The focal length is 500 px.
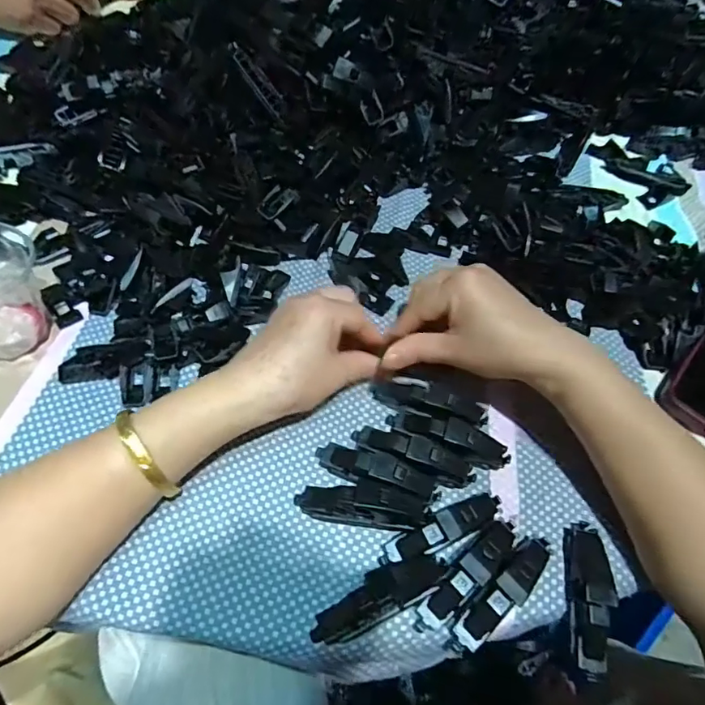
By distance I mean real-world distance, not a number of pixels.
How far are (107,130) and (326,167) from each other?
0.645 ft

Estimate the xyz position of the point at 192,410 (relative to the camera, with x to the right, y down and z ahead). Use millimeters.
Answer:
(-90, 33, 279)

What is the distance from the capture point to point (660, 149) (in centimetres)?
53.3

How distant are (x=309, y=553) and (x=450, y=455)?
0.105 metres

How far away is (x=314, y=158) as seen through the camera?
0.434 m

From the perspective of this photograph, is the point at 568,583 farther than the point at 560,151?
No

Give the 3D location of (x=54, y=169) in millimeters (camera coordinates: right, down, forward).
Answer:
(-260, -160, 435)

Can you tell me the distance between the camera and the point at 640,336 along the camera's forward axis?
0.390m

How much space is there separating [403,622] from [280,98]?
41.8 centimetres

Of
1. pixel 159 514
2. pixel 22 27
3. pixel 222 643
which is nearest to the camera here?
pixel 222 643

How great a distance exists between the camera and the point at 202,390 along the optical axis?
0.287 m

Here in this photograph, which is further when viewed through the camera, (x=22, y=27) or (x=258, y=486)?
(x=22, y=27)

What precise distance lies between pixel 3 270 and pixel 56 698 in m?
0.683

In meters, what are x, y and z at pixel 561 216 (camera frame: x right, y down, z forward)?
(0.187, -0.121, 0.444)

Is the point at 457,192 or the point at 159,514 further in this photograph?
the point at 457,192

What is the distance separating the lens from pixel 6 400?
1.099ft

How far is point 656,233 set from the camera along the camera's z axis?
0.462 m

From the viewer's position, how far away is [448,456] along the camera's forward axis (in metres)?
0.319

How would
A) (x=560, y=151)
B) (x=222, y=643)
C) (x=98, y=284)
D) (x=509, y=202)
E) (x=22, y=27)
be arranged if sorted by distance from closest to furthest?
(x=222, y=643) < (x=98, y=284) < (x=509, y=202) < (x=560, y=151) < (x=22, y=27)

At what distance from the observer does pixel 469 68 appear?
495 mm

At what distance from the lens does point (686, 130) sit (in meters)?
0.531

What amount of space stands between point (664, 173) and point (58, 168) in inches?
22.46

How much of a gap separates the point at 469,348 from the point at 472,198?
21.0 cm
